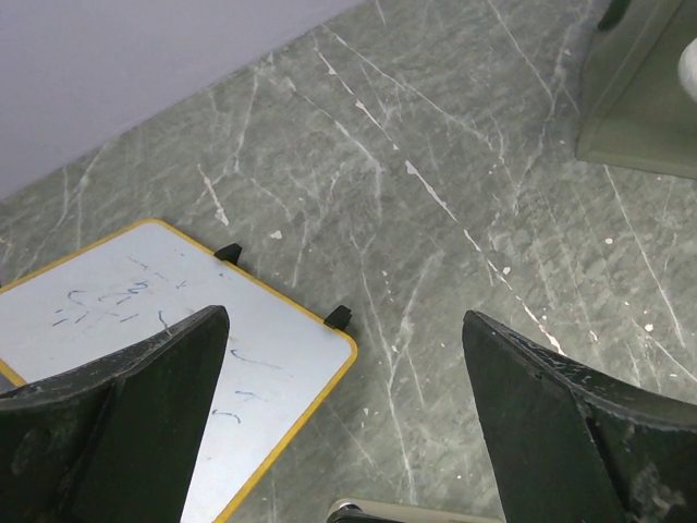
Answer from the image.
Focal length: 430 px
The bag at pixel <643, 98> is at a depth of 40 centimetres.
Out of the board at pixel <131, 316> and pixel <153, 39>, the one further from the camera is pixel <153, 39>.
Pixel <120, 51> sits 51 centimetres from the camera.
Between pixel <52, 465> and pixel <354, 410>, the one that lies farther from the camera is pixel <354, 410>.
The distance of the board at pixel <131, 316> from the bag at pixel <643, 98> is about 52 centimetres.
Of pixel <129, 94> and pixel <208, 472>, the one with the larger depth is pixel <129, 94>.
